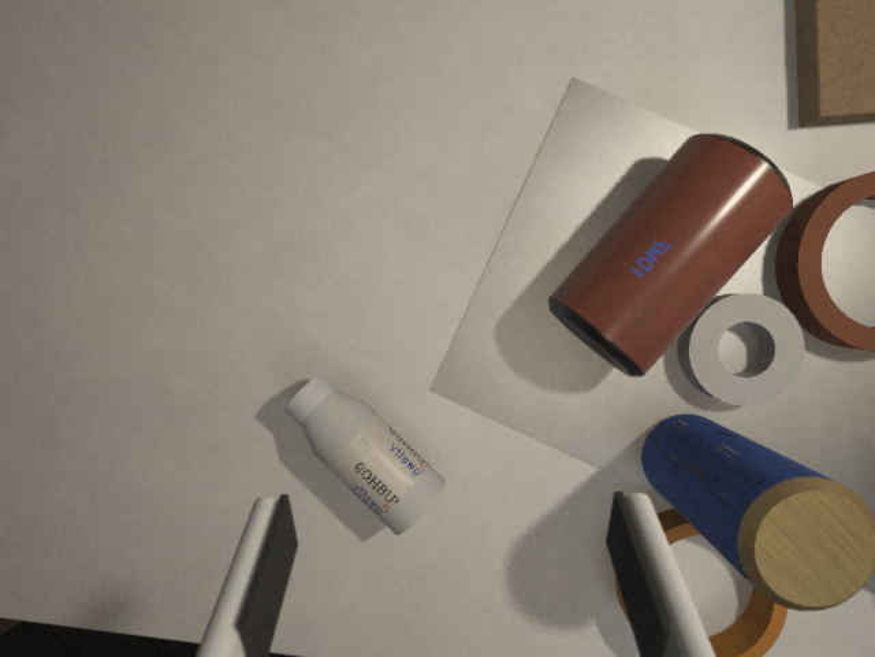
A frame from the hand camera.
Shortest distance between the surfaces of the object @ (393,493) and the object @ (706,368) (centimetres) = 16
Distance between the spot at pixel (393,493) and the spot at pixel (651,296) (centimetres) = 17
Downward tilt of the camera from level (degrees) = 86
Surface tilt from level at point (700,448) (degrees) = 90
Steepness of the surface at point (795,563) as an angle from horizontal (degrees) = 0
